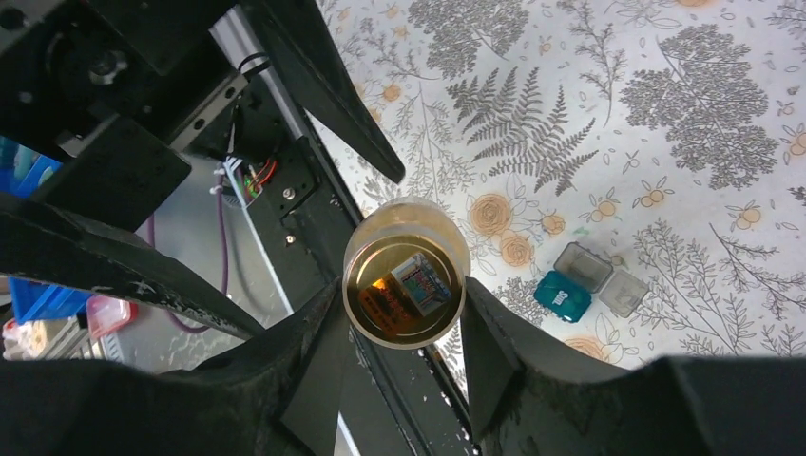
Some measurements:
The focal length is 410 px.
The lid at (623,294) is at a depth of 31.8 cm.
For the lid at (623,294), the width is 3.0 cm.
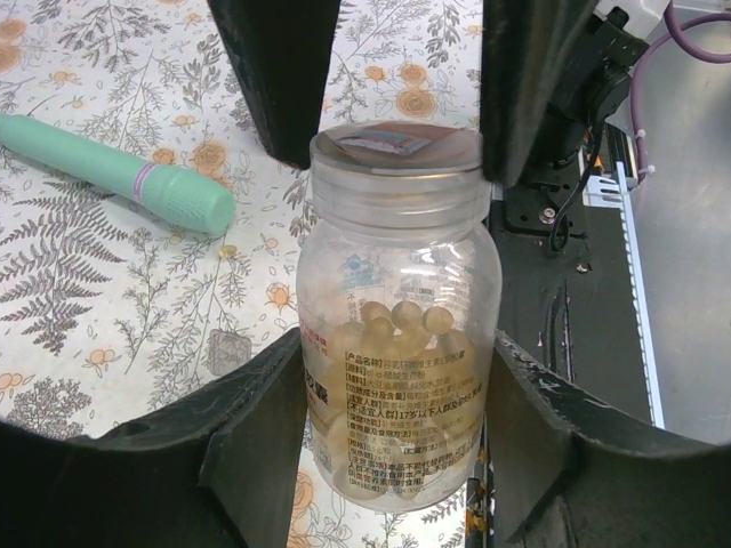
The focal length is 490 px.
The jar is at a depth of 9.9 cm.
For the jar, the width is 4.6 cm.
